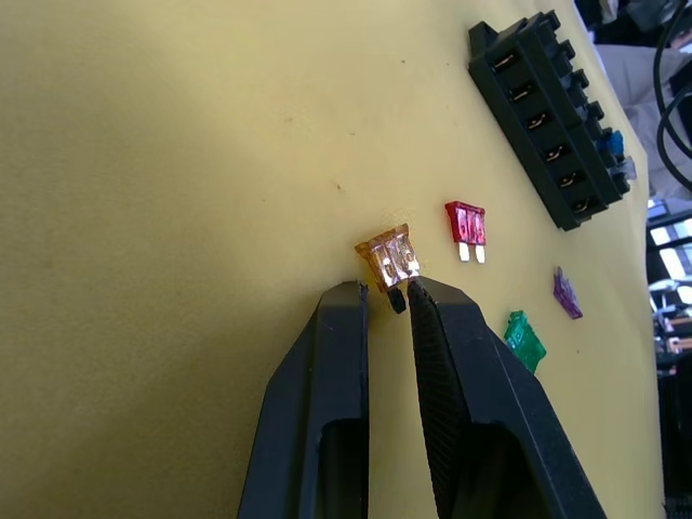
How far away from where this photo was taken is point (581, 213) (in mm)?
212

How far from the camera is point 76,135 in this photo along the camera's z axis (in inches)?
2.82

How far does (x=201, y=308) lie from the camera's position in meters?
0.077

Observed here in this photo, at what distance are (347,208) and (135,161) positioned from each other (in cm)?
5.1

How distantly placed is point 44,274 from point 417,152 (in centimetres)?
11.2

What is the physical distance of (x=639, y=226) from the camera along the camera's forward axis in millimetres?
376

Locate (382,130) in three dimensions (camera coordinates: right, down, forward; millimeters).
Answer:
(12, -39, 133)

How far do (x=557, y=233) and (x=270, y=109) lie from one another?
175 millimetres

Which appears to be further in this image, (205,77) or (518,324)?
(518,324)

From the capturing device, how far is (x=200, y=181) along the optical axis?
0.277ft

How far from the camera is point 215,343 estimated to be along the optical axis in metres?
0.077

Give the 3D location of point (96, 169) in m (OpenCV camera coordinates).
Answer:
(-0.042, -0.015, 0.072)

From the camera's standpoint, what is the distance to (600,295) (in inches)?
9.28

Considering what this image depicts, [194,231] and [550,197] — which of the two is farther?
[550,197]

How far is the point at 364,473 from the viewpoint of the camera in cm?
6.2

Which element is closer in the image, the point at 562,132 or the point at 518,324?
the point at 518,324

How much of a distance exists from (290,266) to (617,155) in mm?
192
